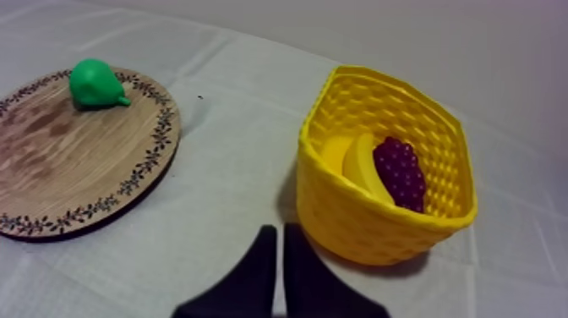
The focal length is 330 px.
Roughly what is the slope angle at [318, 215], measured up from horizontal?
82°
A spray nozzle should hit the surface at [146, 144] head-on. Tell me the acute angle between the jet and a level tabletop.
80°
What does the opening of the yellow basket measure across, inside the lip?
8.6 inches
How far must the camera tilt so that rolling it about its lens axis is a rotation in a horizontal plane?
47°
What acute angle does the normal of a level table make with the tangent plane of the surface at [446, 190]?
13°
